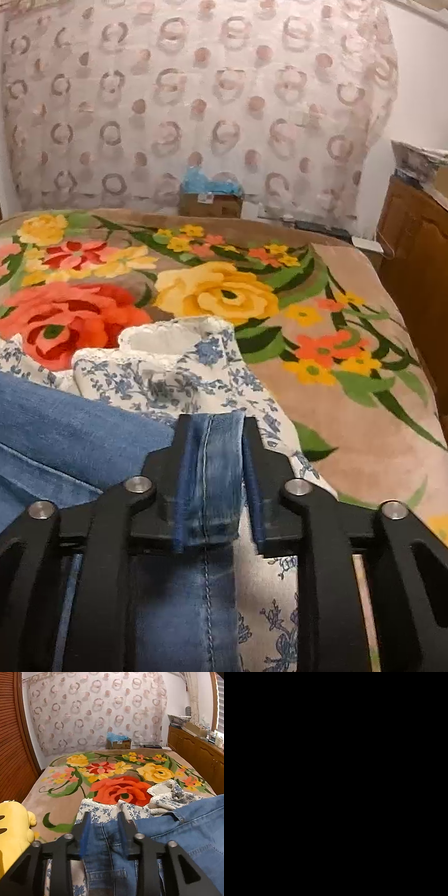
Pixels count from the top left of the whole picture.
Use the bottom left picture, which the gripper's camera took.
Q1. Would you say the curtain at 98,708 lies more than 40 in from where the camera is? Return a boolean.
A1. True

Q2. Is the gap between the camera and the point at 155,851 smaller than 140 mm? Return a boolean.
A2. True

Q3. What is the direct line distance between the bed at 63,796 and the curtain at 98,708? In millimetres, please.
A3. Going straight from the bed at 63,796 to the curtain at 98,708 covers 1472 mm.

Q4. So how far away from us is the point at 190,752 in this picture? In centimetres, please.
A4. In this image, the depth of the point at 190,752 is roughly 136.2 cm.

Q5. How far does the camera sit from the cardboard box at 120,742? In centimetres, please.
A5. From where the picture was taken, the cardboard box at 120,742 is about 157.1 cm away.

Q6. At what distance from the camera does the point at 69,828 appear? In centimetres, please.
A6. From the lens, the point at 69,828 is about 43.9 cm away.

